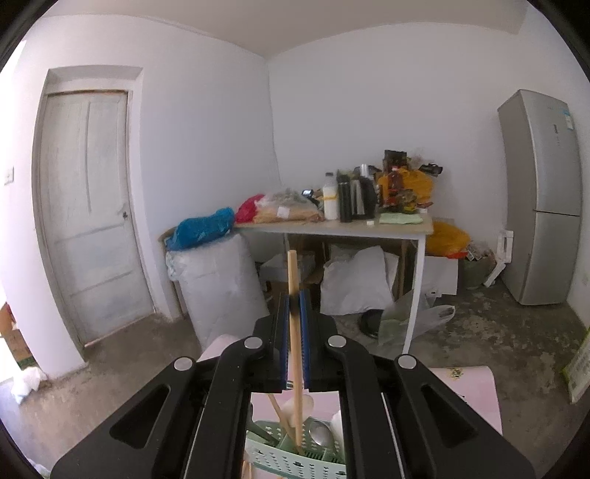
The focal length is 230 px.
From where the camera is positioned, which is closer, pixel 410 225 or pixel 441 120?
pixel 410 225

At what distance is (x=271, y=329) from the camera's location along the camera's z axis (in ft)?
0.297

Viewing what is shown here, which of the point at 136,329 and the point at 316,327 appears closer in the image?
the point at 316,327

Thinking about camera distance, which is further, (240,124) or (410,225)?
(240,124)

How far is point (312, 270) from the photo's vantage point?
5.216ft

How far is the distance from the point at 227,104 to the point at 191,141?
2.139 ft

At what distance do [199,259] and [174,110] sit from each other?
4.435 feet

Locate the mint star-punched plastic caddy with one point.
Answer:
(291, 458)

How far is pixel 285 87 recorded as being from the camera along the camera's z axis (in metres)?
2.297

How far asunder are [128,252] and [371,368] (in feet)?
6.468

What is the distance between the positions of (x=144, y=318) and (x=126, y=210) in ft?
3.039

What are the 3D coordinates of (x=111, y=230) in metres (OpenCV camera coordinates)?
(-1.413, -0.102, 1.367)

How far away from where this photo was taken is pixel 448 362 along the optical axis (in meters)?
0.884

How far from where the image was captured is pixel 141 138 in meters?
1.281

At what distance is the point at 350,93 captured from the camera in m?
1.926

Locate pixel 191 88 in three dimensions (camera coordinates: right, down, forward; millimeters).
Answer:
(-911, -1404, 1556)

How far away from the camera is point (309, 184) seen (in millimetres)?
2442

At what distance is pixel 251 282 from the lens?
1176 millimetres
